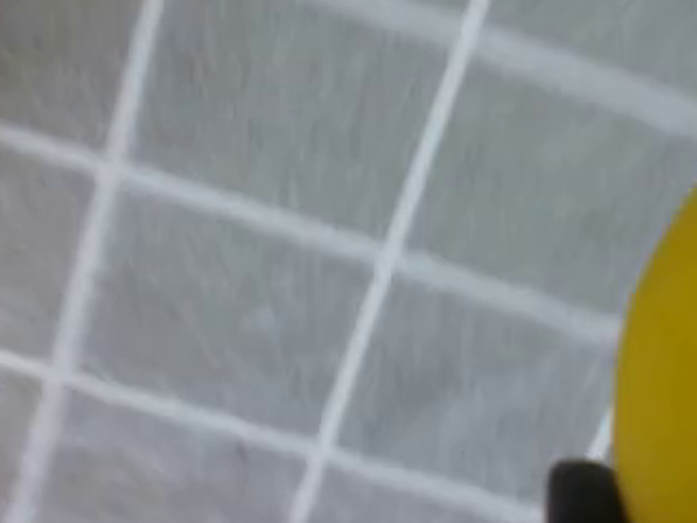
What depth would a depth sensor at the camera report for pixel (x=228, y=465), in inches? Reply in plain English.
Around 11.3 in.
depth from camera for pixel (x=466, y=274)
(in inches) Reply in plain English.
Somewhere near 10.6 in.
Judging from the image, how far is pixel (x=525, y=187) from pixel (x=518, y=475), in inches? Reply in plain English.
About 2.6 in, straight-line.
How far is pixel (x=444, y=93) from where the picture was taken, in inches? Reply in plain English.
Maybe 10.0 in.
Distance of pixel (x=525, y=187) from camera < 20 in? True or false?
True.
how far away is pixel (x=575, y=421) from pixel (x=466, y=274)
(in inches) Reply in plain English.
Best guess: 1.7 in.
